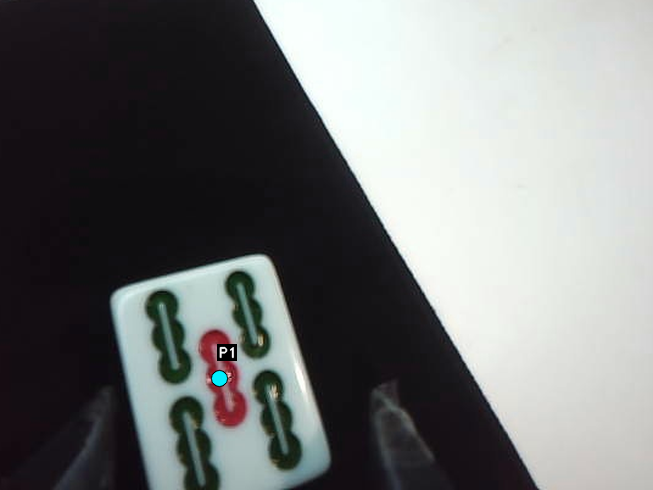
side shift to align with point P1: 0.5 cm to the left.
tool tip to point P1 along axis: 1.0 cm.
